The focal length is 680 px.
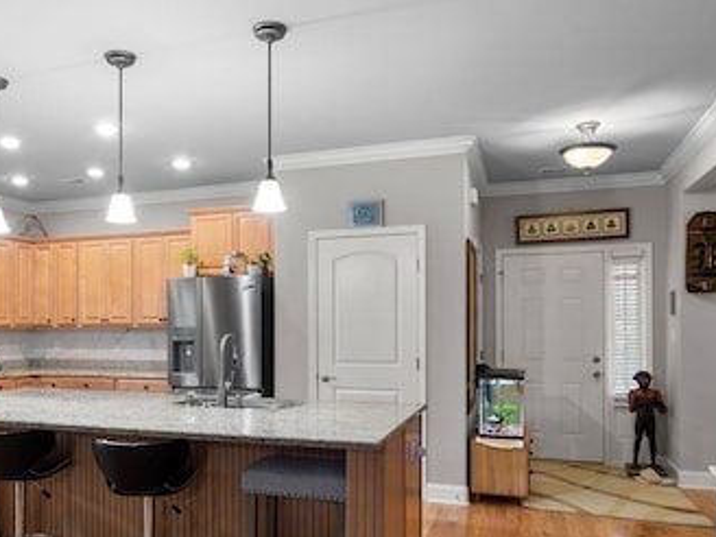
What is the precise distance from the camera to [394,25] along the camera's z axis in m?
3.28

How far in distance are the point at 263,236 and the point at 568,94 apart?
265cm

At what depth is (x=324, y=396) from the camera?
17.3 ft

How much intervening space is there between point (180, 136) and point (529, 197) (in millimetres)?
3532

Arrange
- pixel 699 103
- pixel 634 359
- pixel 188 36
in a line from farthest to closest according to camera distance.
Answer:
pixel 634 359 → pixel 699 103 → pixel 188 36

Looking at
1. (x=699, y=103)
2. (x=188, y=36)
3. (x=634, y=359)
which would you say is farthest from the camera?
(x=634, y=359)

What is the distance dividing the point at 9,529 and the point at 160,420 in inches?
59.9

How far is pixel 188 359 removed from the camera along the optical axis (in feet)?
18.3

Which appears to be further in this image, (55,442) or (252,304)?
(252,304)

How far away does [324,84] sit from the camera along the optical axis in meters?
3.97

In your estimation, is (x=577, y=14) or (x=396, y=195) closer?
(x=577, y=14)

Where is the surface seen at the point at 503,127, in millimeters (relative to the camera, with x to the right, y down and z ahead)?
(981, -961, 4946)

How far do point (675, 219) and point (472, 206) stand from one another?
179 centimetres

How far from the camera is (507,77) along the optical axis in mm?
4006

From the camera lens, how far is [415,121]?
4724 mm

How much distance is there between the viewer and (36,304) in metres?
6.77

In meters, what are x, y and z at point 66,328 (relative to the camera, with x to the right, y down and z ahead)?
(-3.22, 0.66, 7.13)

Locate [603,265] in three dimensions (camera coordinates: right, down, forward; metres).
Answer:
(2.26, -0.01, 6.66)

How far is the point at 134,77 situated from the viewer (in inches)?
148

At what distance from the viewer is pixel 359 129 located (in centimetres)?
487

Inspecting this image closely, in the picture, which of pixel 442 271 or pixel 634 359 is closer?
pixel 442 271

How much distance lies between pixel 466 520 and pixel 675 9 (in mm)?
3233

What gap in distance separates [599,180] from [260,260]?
3273 mm
